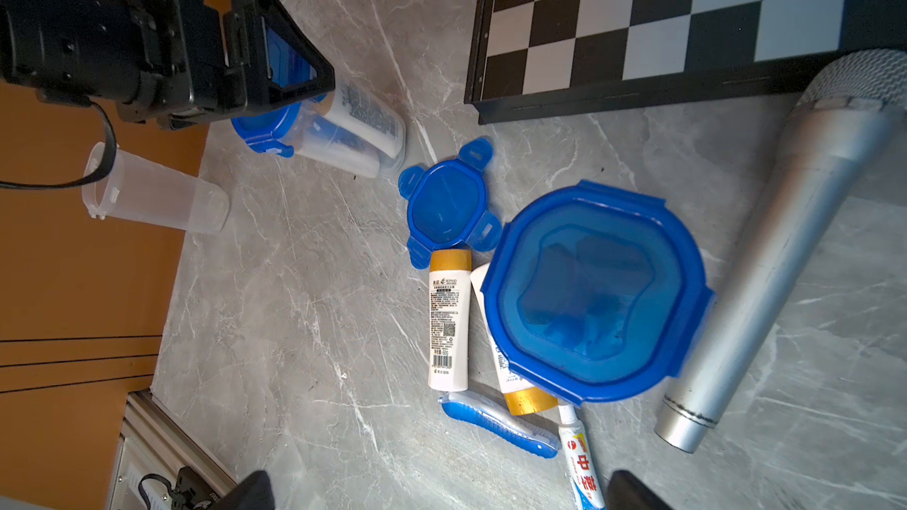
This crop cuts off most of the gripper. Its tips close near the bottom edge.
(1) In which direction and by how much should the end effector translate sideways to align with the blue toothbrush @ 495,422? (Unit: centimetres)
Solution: right 4.6
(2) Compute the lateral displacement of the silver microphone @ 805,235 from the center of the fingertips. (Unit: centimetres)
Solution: right 20.7
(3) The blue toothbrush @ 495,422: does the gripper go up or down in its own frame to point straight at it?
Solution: down
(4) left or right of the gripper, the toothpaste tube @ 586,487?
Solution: right
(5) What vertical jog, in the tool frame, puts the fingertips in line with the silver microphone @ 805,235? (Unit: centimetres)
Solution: up 2.9
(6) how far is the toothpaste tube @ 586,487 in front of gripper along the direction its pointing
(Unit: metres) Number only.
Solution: 0.105
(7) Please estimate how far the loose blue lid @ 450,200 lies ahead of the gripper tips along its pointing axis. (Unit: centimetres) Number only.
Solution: 27.0
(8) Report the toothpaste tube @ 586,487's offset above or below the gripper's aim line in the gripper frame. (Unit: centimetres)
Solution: down 14.5
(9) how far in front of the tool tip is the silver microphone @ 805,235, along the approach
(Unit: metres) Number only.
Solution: 0.126
